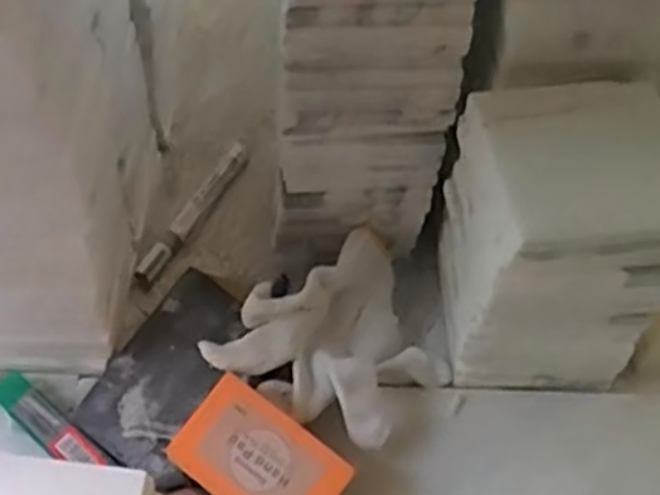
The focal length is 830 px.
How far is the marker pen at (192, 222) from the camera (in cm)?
63.5
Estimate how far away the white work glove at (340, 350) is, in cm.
53.2
